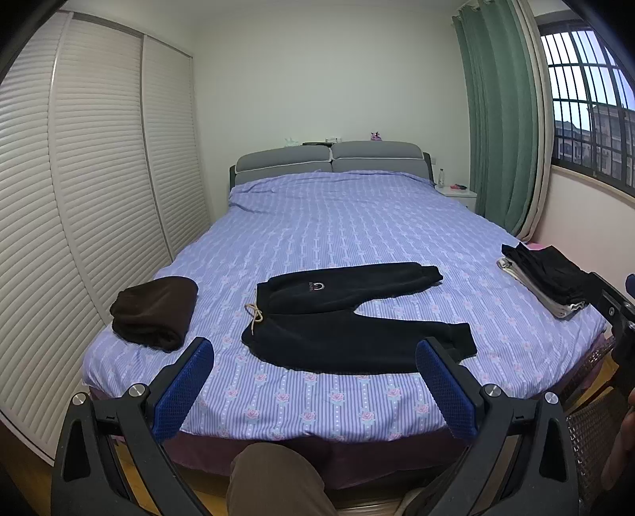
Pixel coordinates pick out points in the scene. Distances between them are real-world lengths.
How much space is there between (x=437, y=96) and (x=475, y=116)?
44.2 centimetres

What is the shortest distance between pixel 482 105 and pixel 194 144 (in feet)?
9.608

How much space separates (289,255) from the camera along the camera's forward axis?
0.869 metres

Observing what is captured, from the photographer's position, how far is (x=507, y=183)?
4.937 ft

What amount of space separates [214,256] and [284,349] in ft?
1.980

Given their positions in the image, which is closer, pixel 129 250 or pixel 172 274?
pixel 172 274

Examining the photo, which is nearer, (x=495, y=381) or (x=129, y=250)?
(x=495, y=381)

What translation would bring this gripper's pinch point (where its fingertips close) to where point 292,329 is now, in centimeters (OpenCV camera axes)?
(-5.0, 9.7, 40.2)

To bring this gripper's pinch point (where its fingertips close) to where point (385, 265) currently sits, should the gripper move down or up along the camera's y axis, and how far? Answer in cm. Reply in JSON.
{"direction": "up", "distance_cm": 4.8}

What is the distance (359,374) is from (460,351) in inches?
8.87

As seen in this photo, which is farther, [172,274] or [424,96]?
[424,96]

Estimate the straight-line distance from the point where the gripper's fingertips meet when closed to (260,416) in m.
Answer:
0.341

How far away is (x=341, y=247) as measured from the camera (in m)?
0.877

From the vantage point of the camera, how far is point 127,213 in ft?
4.102

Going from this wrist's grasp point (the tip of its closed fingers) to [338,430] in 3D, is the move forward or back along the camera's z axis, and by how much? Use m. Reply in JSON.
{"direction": "forward", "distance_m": 0.208}

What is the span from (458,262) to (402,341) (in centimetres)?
41.9

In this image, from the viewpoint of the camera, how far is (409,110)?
76.85 inches

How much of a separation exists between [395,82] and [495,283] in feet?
7.526

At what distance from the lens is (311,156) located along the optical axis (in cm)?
203.4

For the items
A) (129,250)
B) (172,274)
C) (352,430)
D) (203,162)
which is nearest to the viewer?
(352,430)

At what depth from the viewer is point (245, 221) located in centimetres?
131.8

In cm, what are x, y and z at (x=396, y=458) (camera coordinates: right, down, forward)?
(16.9, 39.2, 37.4)

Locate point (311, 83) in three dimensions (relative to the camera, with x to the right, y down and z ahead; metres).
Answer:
(-0.033, -1.838, 1.891)

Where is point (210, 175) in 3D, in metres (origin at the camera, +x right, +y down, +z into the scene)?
(-1.140, -1.025, 2.335)

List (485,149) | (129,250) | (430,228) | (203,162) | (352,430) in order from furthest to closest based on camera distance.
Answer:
1. (203,162)
2. (485,149)
3. (129,250)
4. (430,228)
5. (352,430)

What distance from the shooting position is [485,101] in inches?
56.20

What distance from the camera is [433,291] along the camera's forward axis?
0.613 metres
